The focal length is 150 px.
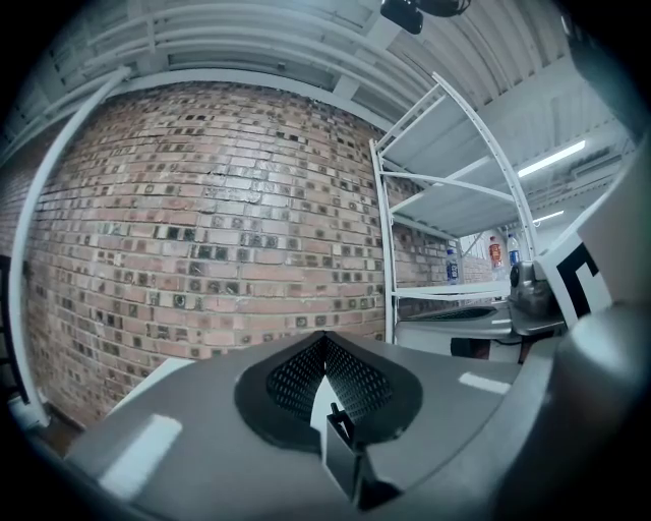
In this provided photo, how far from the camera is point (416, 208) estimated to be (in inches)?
29.82

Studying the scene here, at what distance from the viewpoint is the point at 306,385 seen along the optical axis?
0.079m

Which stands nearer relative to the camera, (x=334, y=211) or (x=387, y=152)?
(x=334, y=211)

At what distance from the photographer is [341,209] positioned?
0.755 m

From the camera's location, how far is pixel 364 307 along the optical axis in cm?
70.3

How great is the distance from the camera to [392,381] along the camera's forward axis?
0.050 meters

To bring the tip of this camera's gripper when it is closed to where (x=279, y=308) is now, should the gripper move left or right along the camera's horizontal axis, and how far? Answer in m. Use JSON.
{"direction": "left", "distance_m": 0.186}

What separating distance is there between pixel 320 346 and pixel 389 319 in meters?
0.708

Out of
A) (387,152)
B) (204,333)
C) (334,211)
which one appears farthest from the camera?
(387,152)

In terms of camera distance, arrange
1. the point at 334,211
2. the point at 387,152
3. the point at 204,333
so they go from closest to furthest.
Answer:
the point at 204,333
the point at 334,211
the point at 387,152

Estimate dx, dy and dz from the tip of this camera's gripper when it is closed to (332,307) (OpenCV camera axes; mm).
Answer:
(15, 156, 526)

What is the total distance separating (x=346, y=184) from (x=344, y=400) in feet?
2.927

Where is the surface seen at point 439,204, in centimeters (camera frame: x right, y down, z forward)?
(60.6, -29.3, 68.9)

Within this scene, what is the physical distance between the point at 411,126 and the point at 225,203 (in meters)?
1.077

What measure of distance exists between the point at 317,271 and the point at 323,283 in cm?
5.8

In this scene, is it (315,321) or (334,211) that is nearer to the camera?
(315,321)

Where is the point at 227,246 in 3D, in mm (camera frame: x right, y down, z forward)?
(-368, -44, 512)

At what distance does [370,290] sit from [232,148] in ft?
3.186

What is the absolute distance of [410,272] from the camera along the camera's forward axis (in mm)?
907

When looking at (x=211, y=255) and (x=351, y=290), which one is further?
(x=351, y=290)

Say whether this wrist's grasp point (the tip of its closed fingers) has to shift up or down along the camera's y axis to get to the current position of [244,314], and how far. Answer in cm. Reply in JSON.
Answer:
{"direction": "down", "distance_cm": 14.9}

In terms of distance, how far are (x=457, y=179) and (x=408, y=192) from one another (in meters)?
0.674

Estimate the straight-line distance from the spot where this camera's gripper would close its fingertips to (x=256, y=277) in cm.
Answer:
50.5

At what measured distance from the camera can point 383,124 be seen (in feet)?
3.871

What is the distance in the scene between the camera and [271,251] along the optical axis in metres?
0.577

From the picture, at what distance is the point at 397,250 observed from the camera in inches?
34.70

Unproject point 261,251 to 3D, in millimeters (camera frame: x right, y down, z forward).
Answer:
(-248, -26, 563)
